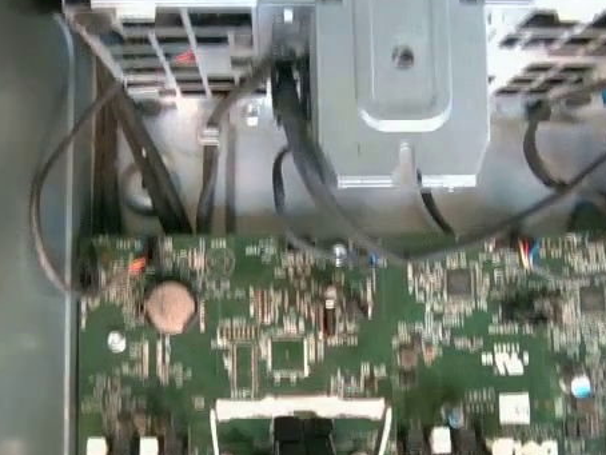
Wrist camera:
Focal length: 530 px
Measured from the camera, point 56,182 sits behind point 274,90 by 3 cm.
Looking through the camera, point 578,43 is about 19 cm away.
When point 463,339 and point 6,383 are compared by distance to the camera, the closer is point 6,383.
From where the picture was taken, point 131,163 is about 24 cm away.
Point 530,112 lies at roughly 26 cm from the camera.
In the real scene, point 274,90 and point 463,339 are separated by 13 cm, point to point.
